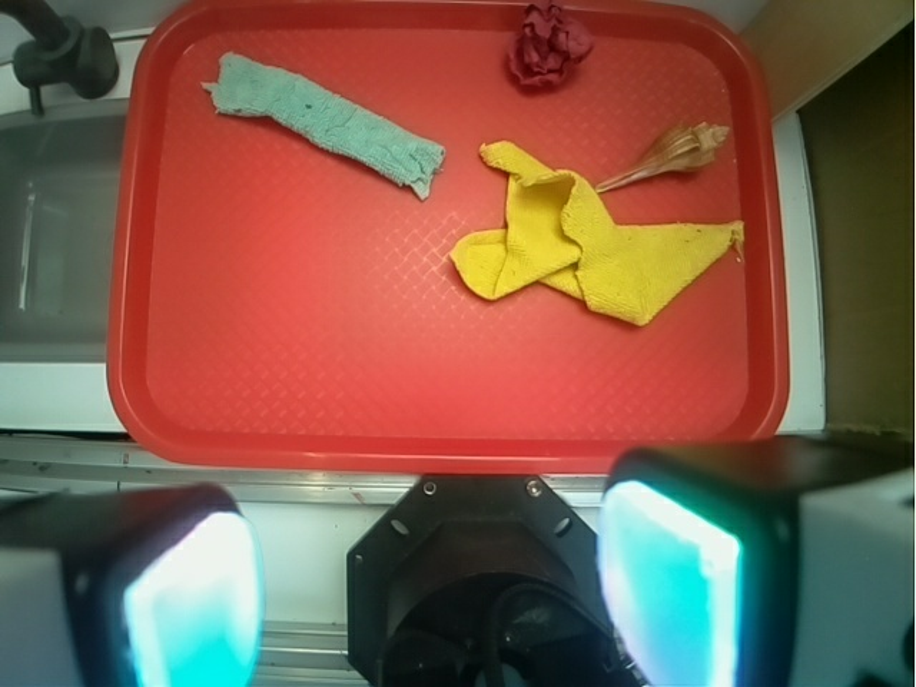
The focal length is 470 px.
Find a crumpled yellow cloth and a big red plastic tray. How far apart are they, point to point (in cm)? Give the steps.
Crumpled yellow cloth: at (600, 244), depth ≈ 27.6 cm
Big red plastic tray: at (286, 357), depth ≈ 28.9 cm
Offset in the image plane ≈ 20.0 cm
Depth offset = 28.9 - 27.6 = 1.3 cm
Distance = sqrt(offset in the image plane^2 + depth offset^2) = sqrt(20.0^2 + 1.3^2) = 20.0 cm
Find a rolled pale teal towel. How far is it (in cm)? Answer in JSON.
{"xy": [324, 123], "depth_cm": 29.5}
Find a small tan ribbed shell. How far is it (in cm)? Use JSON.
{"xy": [673, 150], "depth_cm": 27.8}
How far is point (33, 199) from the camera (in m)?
0.296
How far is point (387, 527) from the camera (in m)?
0.266
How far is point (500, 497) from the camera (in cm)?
26.9
